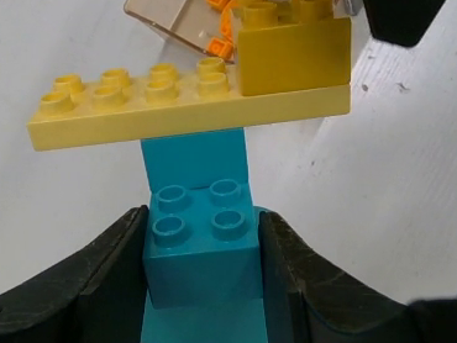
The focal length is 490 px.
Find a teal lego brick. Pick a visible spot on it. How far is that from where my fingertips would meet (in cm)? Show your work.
Where the fingertips would meet: at (203, 221), depth ~ 14.9 cm
Teal lego brick: at (195, 161), depth ~ 14.9 cm
Forward = object depth - fingertip depth = 14.9 - 14.9 = 0.0 cm
Right of the fingertips ~ -0.2 cm
Down from the fingertips ~ -1.9 cm
Straight-line distance = sqrt(forward**2 + right**2 + down**2) = sqrt(0.0**2 + (-0.2)**2 + (-1.9)**2) = 1.9 cm
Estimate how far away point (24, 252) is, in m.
0.465
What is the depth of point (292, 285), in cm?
8.6
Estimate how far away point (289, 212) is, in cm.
37.8
